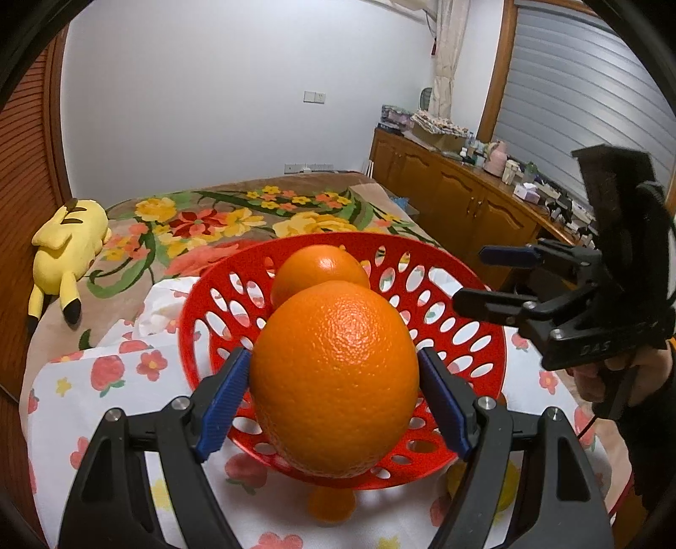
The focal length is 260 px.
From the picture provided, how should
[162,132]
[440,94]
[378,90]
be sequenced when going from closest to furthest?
[162,132], [440,94], [378,90]

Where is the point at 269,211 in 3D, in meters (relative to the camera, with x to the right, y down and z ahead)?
(-0.276, -0.284, 1.016)

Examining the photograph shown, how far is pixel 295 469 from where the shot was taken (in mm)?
103

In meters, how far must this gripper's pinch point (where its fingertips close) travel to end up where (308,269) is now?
0.083

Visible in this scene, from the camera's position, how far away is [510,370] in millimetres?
270

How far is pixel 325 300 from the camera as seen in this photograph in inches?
4.21

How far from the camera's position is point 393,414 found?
88 millimetres

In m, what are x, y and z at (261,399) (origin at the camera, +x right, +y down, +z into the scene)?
(-0.031, 0.049, 0.096)

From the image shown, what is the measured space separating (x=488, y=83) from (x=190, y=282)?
2.180 m

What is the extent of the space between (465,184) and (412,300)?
1.408 m

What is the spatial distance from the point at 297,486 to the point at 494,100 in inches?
86.11

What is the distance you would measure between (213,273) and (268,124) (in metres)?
1.875

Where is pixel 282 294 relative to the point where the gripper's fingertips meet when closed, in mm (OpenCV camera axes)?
(-43, -23, 74)

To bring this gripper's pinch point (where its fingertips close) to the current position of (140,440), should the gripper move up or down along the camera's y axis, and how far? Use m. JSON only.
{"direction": "down", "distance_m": 0.018}

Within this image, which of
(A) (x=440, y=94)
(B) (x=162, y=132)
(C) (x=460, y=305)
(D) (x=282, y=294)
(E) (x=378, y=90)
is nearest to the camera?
(C) (x=460, y=305)

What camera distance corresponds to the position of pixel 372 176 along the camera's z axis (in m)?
2.170

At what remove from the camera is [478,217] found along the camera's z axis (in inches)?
51.74

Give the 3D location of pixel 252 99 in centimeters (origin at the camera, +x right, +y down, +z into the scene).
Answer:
(-59.1, -126.6, 142.2)

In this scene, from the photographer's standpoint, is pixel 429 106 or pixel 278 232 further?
pixel 429 106

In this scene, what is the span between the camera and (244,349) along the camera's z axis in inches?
4.32

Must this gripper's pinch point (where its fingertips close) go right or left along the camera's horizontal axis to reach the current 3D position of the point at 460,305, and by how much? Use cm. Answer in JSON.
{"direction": "right", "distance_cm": 7.5}

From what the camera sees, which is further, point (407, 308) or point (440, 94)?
point (440, 94)

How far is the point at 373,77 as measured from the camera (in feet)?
5.291

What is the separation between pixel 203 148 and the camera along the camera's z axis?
151.2 centimetres

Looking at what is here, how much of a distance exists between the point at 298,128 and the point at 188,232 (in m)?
1.359

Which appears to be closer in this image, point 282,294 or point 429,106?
point 282,294

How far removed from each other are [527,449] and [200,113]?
200.7 centimetres
